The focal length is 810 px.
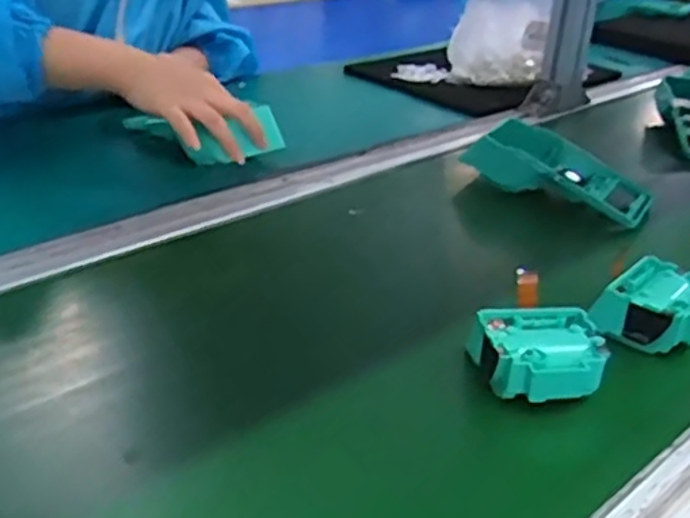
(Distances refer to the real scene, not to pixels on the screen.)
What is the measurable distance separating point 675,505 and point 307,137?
0.655 metres

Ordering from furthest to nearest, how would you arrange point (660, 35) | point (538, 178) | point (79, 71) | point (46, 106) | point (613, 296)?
1. point (660, 35)
2. point (46, 106)
3. point (538, 178)
4. point (79, 71)
5. point (613, 296)

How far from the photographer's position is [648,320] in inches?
22.25

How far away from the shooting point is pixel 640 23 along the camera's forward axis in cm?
147.5

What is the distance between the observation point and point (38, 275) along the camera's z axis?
667 millimetres

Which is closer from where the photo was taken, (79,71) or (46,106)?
(79,71)

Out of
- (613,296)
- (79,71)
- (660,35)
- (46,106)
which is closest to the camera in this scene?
(613,296)

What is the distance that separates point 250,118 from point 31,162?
248mm

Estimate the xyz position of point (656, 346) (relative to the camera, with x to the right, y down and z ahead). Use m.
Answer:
(0.220, 0.062, 0.569)

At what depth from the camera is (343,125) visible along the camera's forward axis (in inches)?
40.07

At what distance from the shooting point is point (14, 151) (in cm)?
85.5

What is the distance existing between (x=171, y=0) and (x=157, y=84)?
29.9 centimetres

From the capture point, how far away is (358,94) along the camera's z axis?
1094 millimetres

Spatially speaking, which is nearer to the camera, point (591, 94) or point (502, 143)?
point (502, 143)

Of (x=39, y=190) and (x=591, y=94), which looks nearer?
(x=39, y=190)

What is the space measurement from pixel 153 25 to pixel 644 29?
966mm

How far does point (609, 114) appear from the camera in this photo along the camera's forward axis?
1.137 metres

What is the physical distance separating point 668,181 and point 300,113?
465 mm

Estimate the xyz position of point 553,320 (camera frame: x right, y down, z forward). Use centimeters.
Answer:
(14.0, 4.1, 53.9)

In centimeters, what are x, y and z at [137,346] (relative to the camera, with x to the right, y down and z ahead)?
(-20.8, 8.7, 82.1)

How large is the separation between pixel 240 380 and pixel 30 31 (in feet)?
1.228

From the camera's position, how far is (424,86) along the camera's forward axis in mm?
1122

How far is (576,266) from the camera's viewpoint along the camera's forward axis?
31.75 inches
